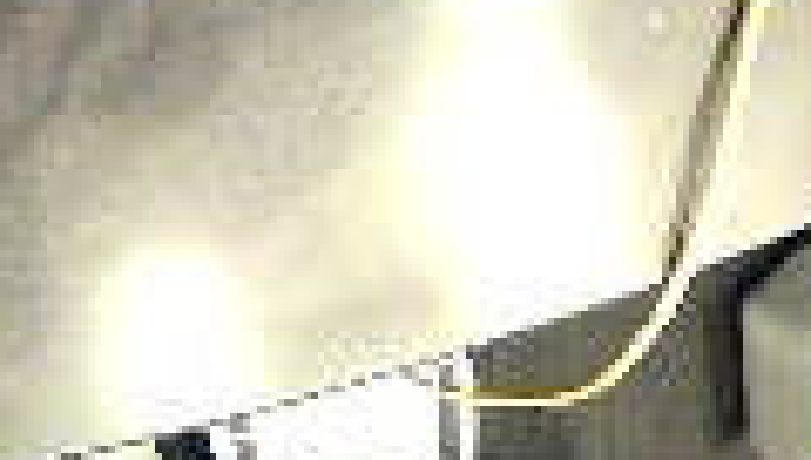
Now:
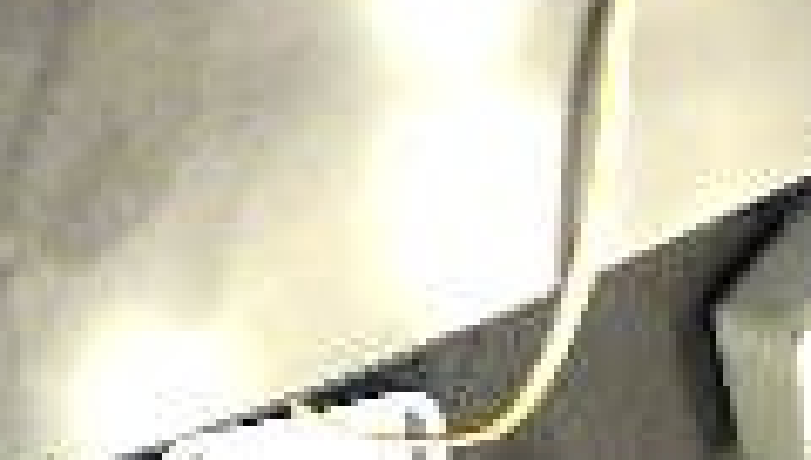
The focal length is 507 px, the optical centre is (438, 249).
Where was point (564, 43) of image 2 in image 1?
[696, 53]
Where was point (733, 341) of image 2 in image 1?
[757, 334]
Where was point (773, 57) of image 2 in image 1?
out of view
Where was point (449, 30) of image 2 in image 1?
[618, 37]
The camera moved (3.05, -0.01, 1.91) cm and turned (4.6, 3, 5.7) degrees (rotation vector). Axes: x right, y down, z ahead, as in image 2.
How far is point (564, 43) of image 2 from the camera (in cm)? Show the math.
Match in image 1: (696, 53)
Lens distortion: too large to triangulate
Estimated depth ~ 11.4 cm
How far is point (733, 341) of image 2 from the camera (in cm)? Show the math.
Match in image 1: (757, 334)
Lens distortion: too large to triangulate
Estimated depth ~ 107.1 cm
